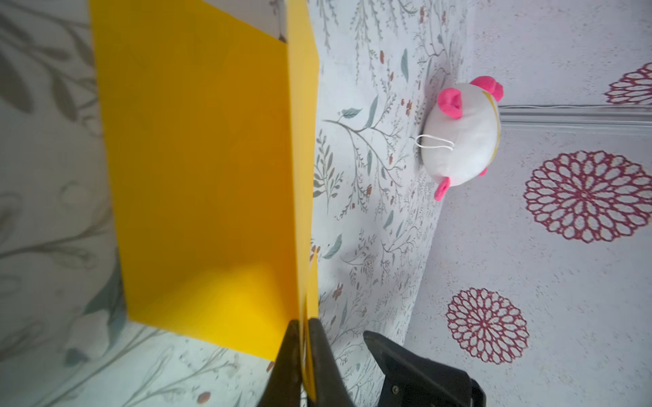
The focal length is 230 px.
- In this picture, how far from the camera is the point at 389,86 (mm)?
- 203 millimeters or so.
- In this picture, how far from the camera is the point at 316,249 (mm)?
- 166 millimeters or so.
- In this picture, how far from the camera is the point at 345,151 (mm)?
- 168 millimeters or so.
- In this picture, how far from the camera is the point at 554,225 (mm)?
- 563 millimeters or so.
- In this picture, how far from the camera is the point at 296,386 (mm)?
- 62 millimeters or so.
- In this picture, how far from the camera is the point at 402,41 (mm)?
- 205 millimeters or so.
